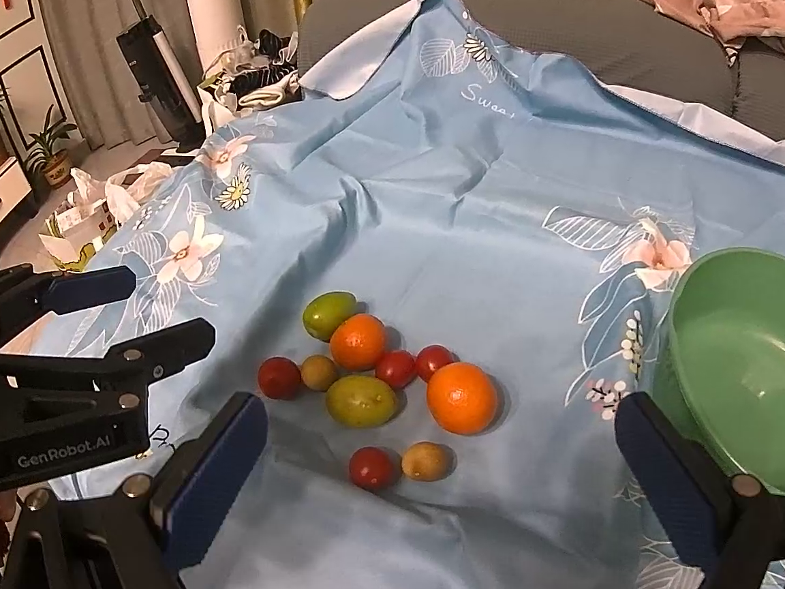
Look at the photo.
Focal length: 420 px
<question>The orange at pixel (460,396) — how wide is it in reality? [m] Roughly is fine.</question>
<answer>0.05 metres.</answer>
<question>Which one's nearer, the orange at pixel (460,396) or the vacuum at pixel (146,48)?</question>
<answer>The orange.</answer>
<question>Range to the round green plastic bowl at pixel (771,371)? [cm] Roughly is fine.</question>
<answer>26 centimetres.</answer>
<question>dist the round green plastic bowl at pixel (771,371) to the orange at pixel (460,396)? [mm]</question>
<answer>259 millimetres.</answer>
